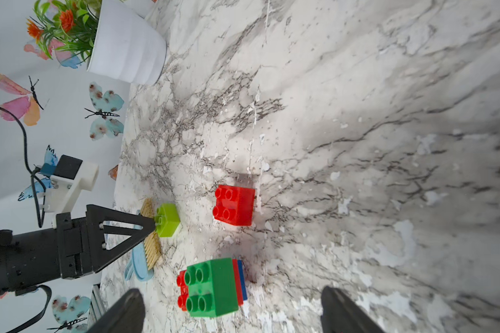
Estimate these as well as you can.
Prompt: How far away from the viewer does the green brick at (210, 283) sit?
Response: ~147 millimeters.

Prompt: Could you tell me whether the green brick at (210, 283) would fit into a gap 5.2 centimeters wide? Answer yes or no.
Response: Yes.

